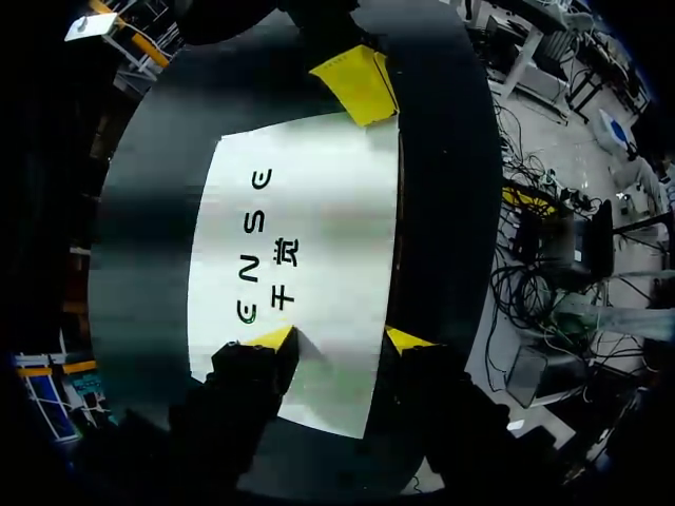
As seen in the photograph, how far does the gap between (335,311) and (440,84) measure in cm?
22.9

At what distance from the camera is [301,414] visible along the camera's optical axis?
0.10 metres

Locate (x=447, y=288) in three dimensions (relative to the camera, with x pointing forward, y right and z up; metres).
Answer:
(0.146, 0.078, -0.029)

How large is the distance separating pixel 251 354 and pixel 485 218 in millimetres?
177

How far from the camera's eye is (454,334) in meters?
0.14

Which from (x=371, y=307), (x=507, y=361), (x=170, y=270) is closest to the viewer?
(x=371, y=307)

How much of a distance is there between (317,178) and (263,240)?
44mm

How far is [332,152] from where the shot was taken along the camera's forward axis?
0.11 meters

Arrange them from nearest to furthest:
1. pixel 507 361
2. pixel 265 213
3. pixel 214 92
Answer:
pixel 265 213, pixel 214 92, pixel 507 361

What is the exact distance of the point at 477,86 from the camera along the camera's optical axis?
6.23 inches

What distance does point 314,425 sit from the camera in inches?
3.78

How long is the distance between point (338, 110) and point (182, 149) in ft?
0.64

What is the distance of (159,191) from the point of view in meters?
0.21

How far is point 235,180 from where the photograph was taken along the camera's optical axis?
130mm

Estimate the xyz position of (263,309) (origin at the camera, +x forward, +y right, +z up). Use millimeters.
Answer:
(111, -41, -33)

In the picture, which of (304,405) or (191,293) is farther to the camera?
(191,293)

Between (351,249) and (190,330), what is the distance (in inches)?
5.25

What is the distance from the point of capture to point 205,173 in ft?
0.63

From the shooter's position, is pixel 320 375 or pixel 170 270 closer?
pixel 320 375

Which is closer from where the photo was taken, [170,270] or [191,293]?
[191,293]

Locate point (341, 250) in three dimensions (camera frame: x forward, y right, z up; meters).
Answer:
(0.102, 0.001, -0.001)

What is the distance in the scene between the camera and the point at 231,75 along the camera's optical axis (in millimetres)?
212

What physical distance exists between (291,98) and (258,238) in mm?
160
